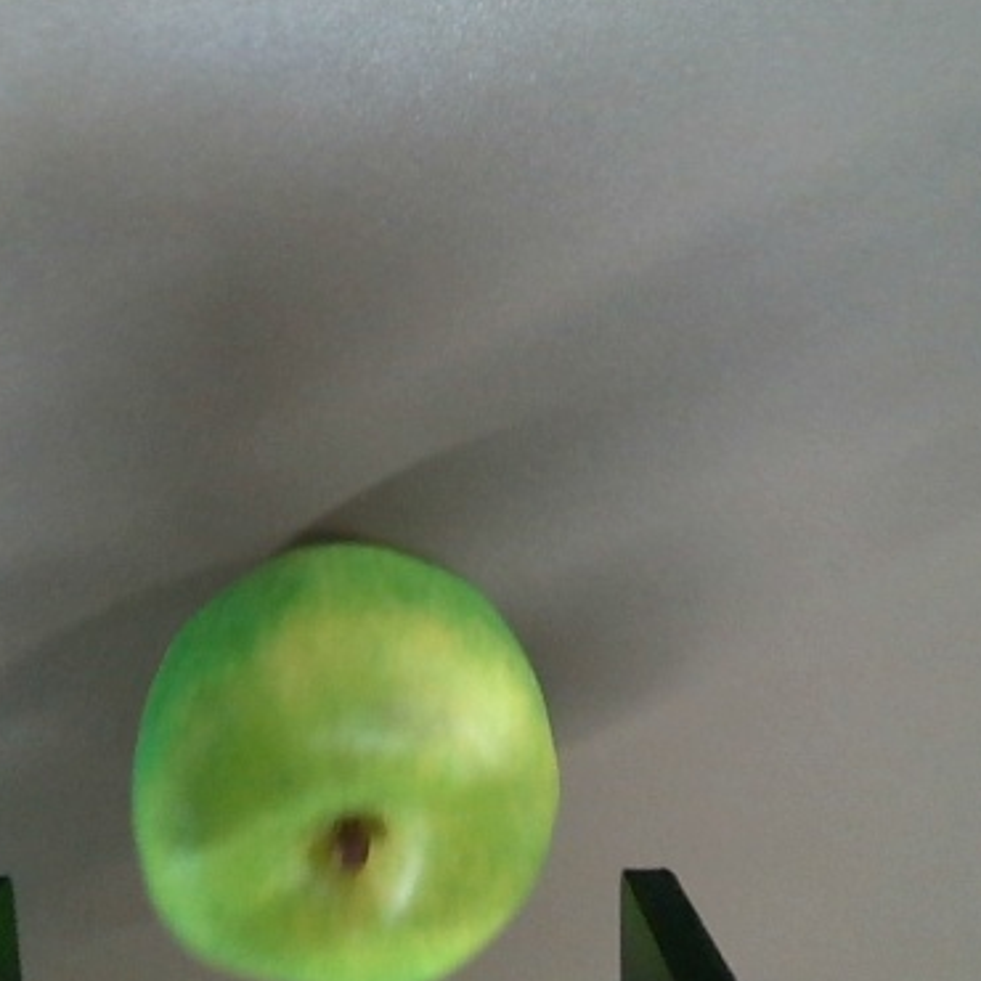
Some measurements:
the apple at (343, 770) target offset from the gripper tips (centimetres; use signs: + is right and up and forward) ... (+0, +2, +0)
